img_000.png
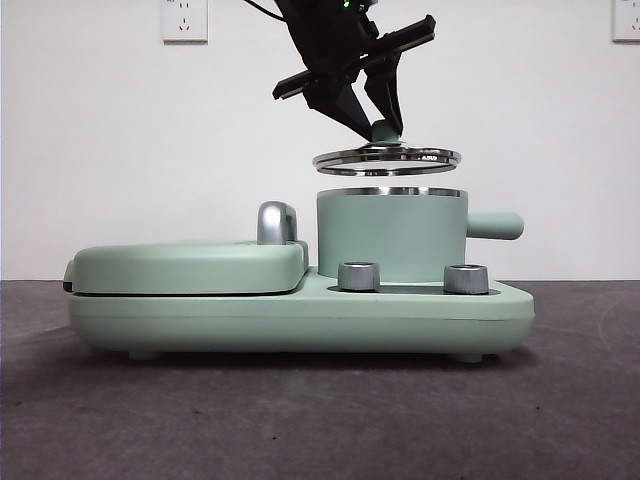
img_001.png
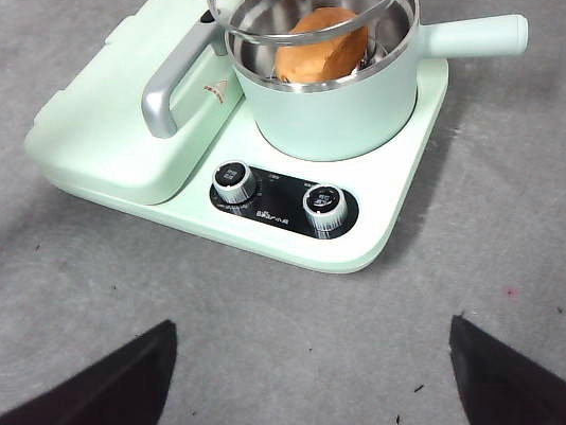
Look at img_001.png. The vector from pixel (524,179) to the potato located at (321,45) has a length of 0.220 m.
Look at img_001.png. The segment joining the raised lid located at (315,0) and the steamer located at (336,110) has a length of 0.120 m.
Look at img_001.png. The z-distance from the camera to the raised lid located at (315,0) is 0.416 m.
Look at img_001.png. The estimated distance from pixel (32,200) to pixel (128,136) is 0.185 m.
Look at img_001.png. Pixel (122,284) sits 0.456 m from the camera.
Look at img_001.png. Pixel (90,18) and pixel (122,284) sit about 0.469 m from each other.
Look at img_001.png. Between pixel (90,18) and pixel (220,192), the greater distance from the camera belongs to pixel (90,18).
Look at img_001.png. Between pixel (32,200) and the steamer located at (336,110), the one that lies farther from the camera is pixel (32,200).
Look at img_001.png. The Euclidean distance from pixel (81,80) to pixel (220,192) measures 0.216 m.
